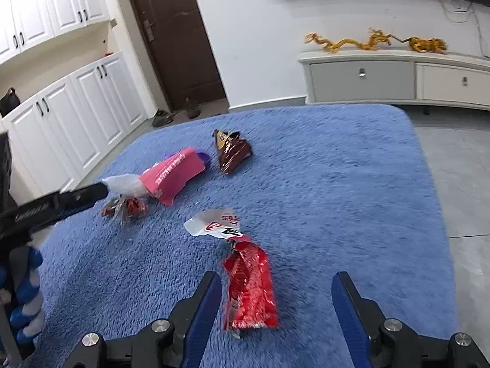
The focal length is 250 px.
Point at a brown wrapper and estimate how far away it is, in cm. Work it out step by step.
Pixel: (234, 148)
Endpoints: (217, 152), (250, 146)
Size in pixels = √((250 - 217)² + (152 - 146)²) = 34 px
Actual size ≈ 4.1 cm
Distance from the camera = focal length · actual size / size in pixels = 250 · 4.1 / 34 = 30.1 cm
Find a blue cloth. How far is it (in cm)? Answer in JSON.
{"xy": [335, 190], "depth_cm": 22.9}
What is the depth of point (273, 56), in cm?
139.6
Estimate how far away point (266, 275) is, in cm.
15.8
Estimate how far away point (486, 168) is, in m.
0.86
